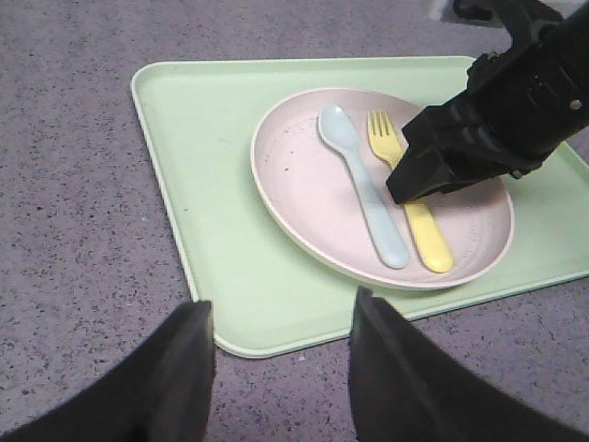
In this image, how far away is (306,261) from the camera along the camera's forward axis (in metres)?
0.351

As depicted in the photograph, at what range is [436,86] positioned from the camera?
531 mm

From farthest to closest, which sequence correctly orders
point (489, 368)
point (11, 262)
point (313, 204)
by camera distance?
point (313, 204) > point (489, 368) > point (11, 262)

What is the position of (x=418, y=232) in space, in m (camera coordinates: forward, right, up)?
(0.376, 0.088, -0.008)

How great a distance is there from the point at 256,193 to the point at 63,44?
0.717 feet

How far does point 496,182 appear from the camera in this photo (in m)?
0.406

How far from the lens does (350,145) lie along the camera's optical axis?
16.51 inches

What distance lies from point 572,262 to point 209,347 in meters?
0.376

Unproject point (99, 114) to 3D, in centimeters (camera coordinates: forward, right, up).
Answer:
(39.6, -14.8, 8.1)

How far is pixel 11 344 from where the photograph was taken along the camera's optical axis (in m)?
0.273

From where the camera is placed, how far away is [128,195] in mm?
352

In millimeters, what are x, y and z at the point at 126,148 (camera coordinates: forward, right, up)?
(380, -122, 53)

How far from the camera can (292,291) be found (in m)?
0.333

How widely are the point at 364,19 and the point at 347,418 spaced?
0.451 m

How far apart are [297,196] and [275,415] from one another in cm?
15.6

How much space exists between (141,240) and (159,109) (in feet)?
0.418

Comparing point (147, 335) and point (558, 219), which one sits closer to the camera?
point (147, 335)

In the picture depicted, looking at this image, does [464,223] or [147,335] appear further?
[464,223]

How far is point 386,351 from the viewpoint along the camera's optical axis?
0.315ft

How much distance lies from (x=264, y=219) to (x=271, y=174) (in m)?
0.038

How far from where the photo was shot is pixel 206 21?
0.513 meters

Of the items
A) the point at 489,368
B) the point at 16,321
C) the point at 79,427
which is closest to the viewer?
the point at 79,427

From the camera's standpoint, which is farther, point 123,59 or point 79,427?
point 123,59
